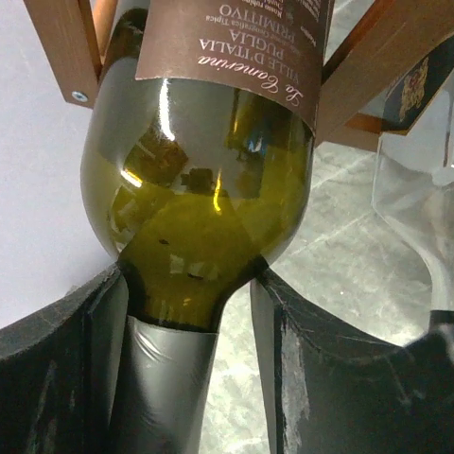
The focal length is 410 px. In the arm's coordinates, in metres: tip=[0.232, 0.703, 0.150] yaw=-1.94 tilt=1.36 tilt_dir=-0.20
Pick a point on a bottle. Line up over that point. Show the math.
Bottle: pixel (195, 170)
Going straight down, the gripper lands at: (191, 276)
Gap right in the image ≈ 0.034 m
Gap up in the image ≈ 0.013 m
Image right, in the arm's axes = (cos(yaw), sin(yaw)) = (cos(-1.94), sin(-1.94)) = (-0.361, -0.933)
Image up, in the arm's axes = (-sin(yaw), cos(yaw)) = (0.933, -0.361)
Move = gap right × image right + gap up × image up = 0.034 × (-0.361, -0.933) + 0.013 × (0.933, -0.361) = (0.000, -0.036) m
Goal = tip + move = (0.232, 0.703) + (0.000, -0.036) = (0.232, 0.667) m
Distance to move = √(0.000² + (-0.036)²) = 0.036 m
Lined up to begin with (within 0.02 m)? 0.036 ≥ 0.02, so no
